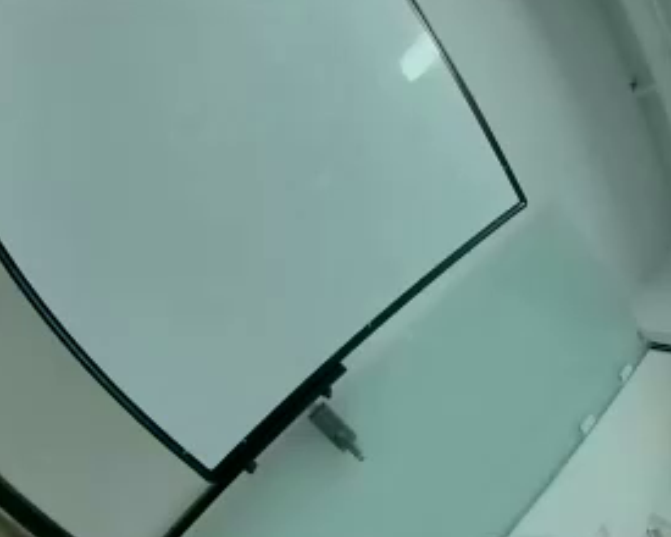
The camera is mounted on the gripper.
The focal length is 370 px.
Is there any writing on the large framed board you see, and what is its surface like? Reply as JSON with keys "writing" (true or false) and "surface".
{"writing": false, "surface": "plain and smooth, with a bright light reflection near one edge"}
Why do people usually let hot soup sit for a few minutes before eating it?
They let it cool so that it doesn't burn their mouth.
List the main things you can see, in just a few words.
Whiteboard, dark frame, walls, small dark grey object
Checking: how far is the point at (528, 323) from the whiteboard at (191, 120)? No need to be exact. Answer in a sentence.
They're about 1237 millimetres apart.
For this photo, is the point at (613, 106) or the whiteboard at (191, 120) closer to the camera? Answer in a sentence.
The whiteboard at (191, 120) is closer to the camera.
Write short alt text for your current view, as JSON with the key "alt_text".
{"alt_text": "Tilted view of a blank, dark-framed whiteboard on a pale wall with a greenish tint."}
